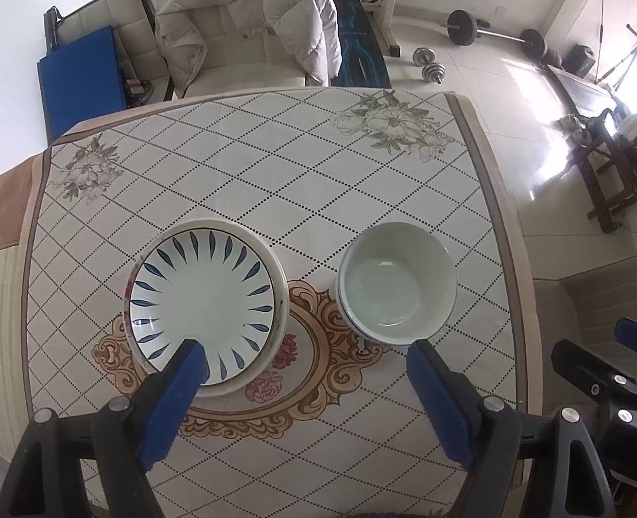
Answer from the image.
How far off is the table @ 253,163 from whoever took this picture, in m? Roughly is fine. 0.40 m
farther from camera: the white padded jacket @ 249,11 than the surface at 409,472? yes
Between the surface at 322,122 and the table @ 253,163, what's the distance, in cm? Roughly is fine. 12 cm
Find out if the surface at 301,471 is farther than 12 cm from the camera yes
